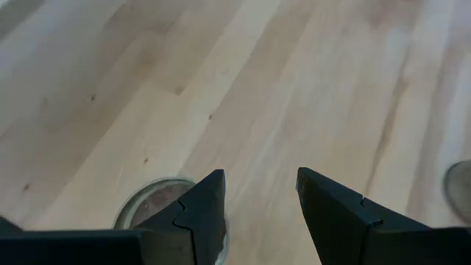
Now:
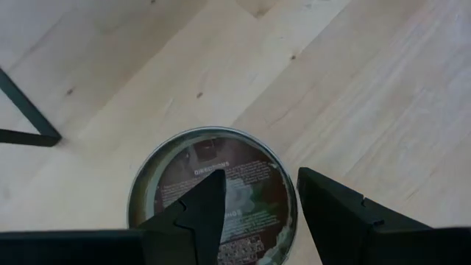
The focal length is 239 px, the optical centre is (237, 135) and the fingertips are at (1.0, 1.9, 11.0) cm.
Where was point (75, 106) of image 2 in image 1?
[33, 200]
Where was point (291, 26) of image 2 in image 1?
[204, 95]
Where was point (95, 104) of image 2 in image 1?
[52, 192]
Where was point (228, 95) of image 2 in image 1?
[168, 155]
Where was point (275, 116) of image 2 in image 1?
[208, 162]
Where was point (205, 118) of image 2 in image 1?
[154, 177]
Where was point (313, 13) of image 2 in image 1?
[217, 83]
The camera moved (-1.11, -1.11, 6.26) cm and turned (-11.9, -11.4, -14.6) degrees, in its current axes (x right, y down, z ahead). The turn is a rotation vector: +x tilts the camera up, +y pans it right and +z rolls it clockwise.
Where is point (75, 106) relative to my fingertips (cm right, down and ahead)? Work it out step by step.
Same point in image 1: (33, 200)
Lens distortion: small
With the camera's turn undone = (33, 200) rotated by (11.9, 11.4, 14.6) degrees = (103, 104)
Disparity in x = 103 − 75 = 28 px
Pixels from centre = 103 − 237 = -134 px
Depth = (focal length × move right − pixels from centre × move ahead) / disparity = (239 × (-1.11) − (-134) × 6.26) / 28 = (-265.29 − (-838.84)) / 28 = 573.55 / 28 = 20.5 cm
Right of the camera ≈ -14.1 cm
Down from the camera ≈ -2.5 cm
Offset = (right, down, depth) − fingertips = (-14.1, -2.5, 20.5) − (1.0, 1.9, 11.0) = (-15.1, -4.4, 9.5) cm
Between the fingers? no
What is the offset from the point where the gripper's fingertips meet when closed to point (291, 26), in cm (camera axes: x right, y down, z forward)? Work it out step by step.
Same point in image 1: (204, 95)
Lens distortion: small
With the camera's turn undone = (204, 95) rotated by (11.9, 11.4, 14.6) degrees = (269, 41)
Disparity in x = 269 − 291 = -22 px
Pixels from centre = 269 − 237 = 32 px
Depth = (focal length × move right − pixels from centre × move ahead) / disparity = (239 × (-1.11) − 32 × 6.26) / (-22) = (-265.29 − 200.32) / (-22) = -465.61 / (-22) = 21.2 cm
Right of the camera = (x − centre x) × depth / focal length = (291 − 237) × 21.2 / 239 = 4.8 cm
Down from the camera = (y − centre y) × depth / focal length = (26 − 135) × 21.2 / 239 = -9.7 cm
Offset = (right, down, depth) − fingertips = (4.8, -9.7, 21.2) − (1.0, 1.9, 11.0) = (3.8, -11.6, 10.2) cm
Between the fingers? no
